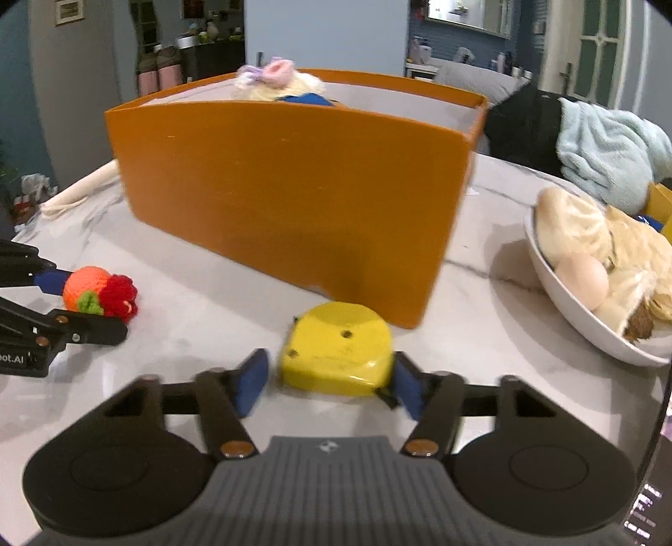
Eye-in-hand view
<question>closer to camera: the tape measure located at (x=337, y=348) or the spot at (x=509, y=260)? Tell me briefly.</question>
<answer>It's the tape measure located at (x=337, y=348).</answer>
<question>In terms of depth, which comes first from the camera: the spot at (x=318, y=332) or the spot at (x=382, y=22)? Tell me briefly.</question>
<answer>The spot at (x=318, y=332), it seems.</answer>
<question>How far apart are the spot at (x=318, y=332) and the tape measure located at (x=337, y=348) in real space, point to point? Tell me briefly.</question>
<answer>I'd say 0.5 inches.</answer>
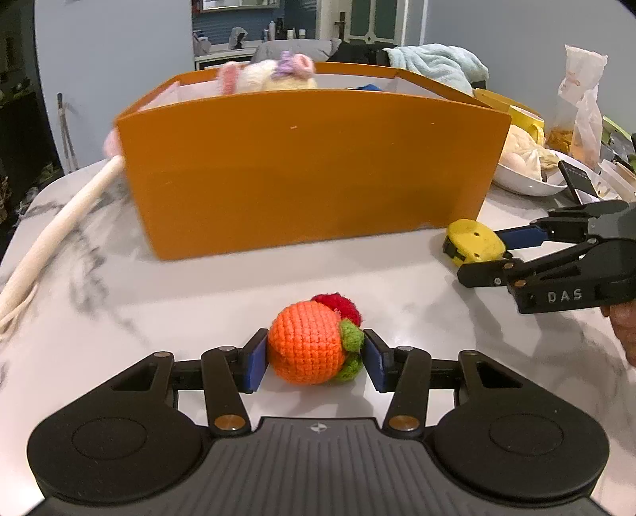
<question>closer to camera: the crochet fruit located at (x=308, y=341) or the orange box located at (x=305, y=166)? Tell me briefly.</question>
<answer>It's the crochet fruit.</answer>
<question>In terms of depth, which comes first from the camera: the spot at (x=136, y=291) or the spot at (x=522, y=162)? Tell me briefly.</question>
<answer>The spot at (x=136, y=291), it seems.</answer>
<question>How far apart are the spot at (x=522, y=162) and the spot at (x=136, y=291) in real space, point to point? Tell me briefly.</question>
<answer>I'd say 16.5 inches.</answer>
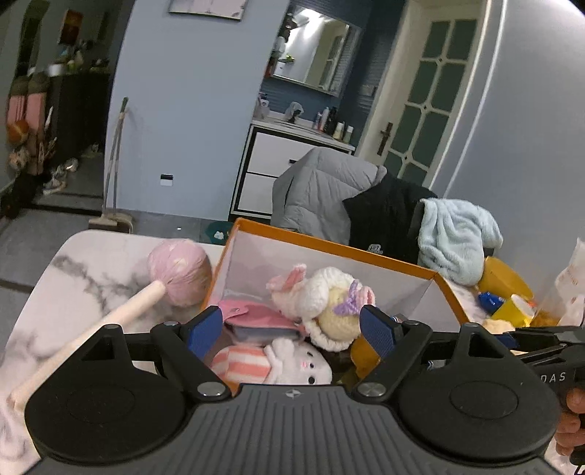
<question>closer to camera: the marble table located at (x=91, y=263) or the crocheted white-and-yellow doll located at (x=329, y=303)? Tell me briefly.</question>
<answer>It's the crocheted white-and-yellow doll.</answer>
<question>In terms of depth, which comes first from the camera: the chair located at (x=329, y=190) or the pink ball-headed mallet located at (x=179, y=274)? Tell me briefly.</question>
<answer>The pink ball-headed mallet, it seems.</answer>
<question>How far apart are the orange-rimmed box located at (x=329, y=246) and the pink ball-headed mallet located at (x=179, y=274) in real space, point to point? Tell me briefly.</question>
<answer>I'd say 7.1 inches.</answer>
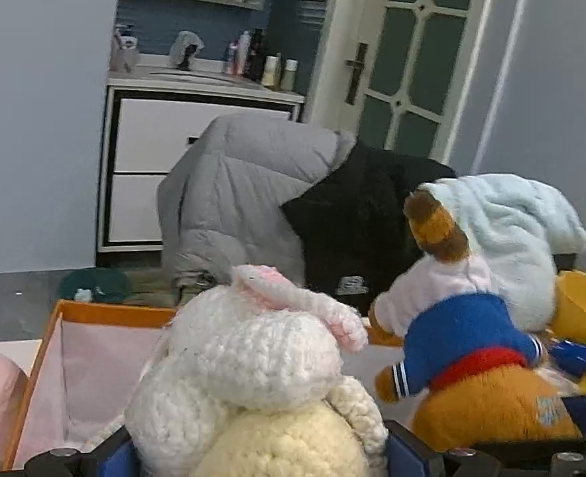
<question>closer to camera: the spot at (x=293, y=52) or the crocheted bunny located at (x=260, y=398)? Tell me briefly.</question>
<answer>It's the crocheted bunny located at (x=260, y=398).</answer>
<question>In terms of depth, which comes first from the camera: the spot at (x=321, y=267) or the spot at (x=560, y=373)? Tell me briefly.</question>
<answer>The spot at (x=560, y=373), it seems.</answer>
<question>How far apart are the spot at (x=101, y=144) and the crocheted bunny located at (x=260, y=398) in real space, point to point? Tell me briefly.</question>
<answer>I'd say 67.0 inches.</answer>
